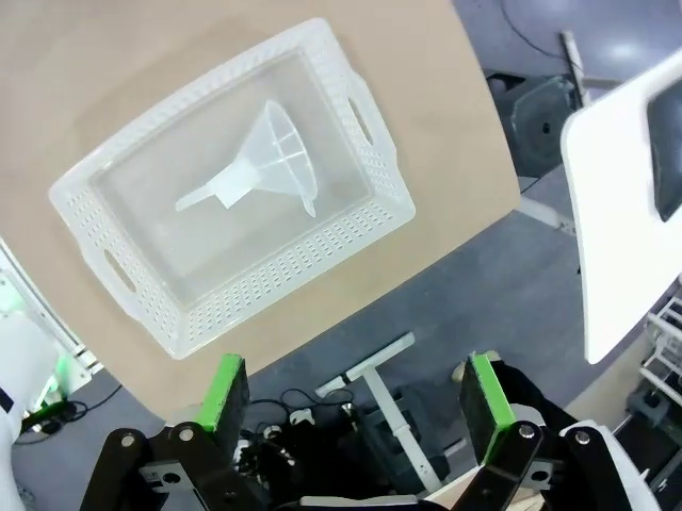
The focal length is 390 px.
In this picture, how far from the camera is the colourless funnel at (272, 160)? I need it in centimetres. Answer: Roughly 39.3 cm
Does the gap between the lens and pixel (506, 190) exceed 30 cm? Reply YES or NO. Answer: YES
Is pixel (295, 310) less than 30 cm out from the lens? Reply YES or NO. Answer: NO
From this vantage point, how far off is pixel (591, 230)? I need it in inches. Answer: Roughly 23.2 in
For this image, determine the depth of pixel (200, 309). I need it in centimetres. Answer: Roughly 41.4 cm
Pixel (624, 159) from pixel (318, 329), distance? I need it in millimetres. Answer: Roughly 622 mm
